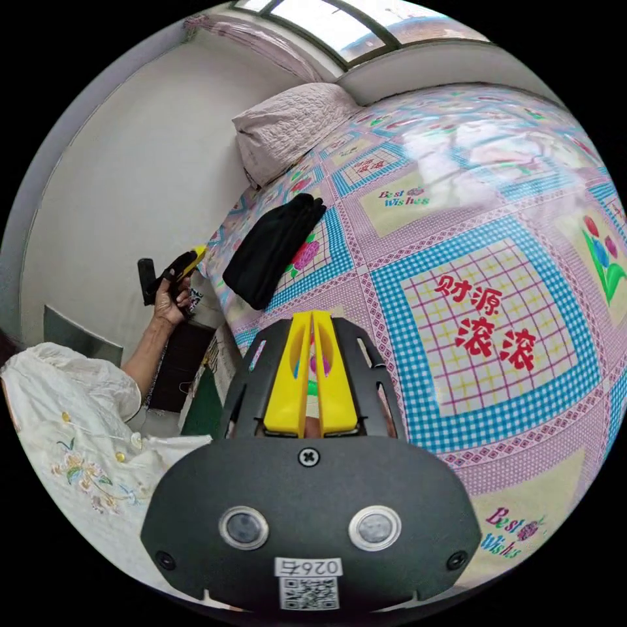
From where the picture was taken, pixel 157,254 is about 1277 mm away.
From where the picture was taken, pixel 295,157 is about 1020 mm away.
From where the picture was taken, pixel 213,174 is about 1196 mm away.
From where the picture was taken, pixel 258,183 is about 1338 mm away.
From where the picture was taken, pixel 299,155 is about 1016 mm away.
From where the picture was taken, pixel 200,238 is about 1489 mm away.
